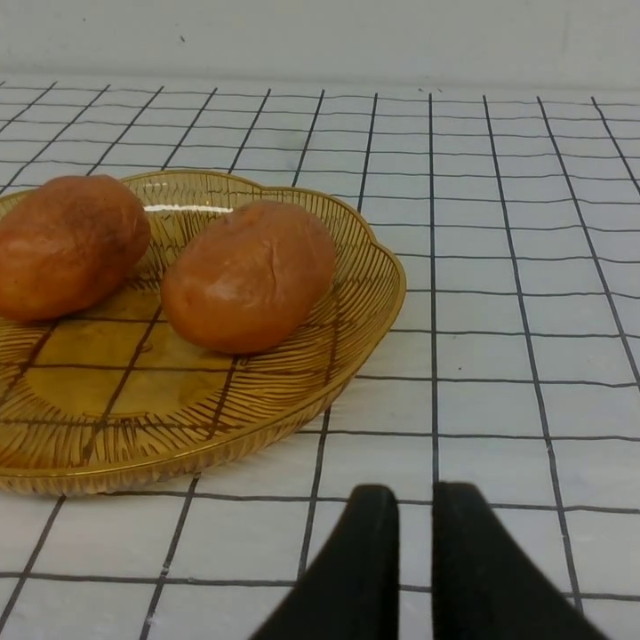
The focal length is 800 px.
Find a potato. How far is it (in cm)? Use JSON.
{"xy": [56, 256], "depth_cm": 37.8}
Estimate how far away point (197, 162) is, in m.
0.596
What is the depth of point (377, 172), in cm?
59.3
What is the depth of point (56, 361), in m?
0.388
